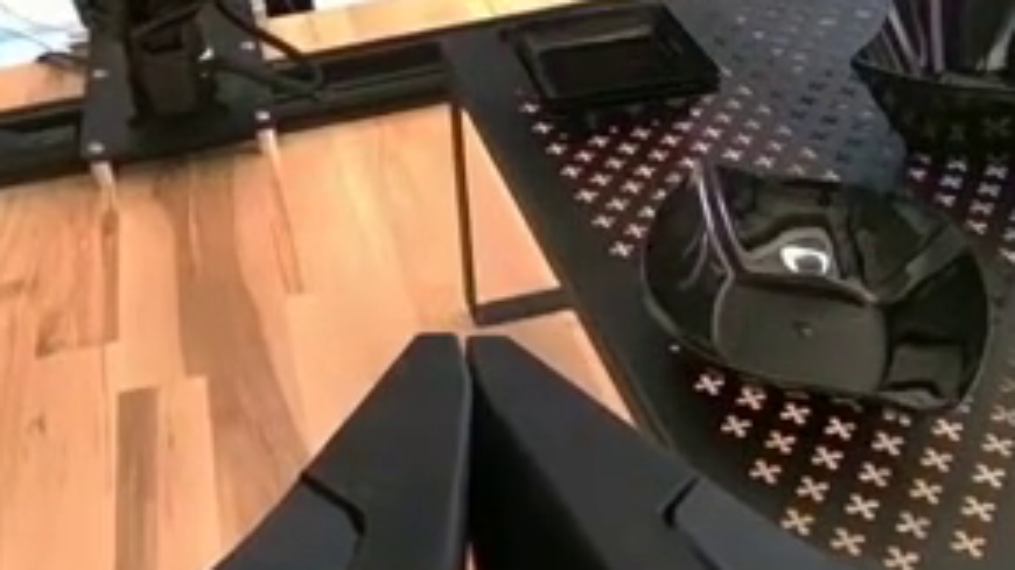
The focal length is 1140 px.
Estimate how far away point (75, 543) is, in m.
0.477
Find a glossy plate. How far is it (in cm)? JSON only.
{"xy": [810, 274], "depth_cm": 29.8}
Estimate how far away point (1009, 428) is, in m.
0.276
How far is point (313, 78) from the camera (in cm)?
77.7
